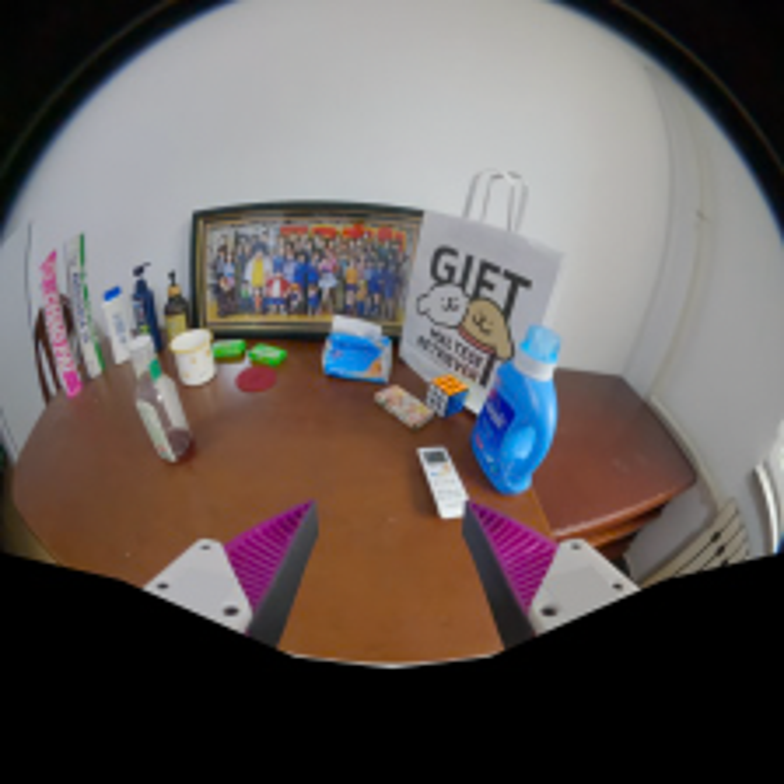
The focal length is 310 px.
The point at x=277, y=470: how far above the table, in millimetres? Its height is 0 millimeters.
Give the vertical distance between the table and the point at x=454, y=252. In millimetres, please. Its height is 277 millimeters.
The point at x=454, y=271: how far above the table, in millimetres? Its height is 244 millimeters.
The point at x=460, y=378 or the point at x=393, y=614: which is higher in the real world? The point at x=460, y=378 is higher.
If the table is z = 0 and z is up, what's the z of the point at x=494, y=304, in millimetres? Its height is 216 millimeters.
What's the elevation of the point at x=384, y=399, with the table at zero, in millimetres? Its height is 17 millimeters.
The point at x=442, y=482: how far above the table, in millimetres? It's 19 millimeters up.
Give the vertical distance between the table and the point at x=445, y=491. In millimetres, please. Its height is 20 millimeters.
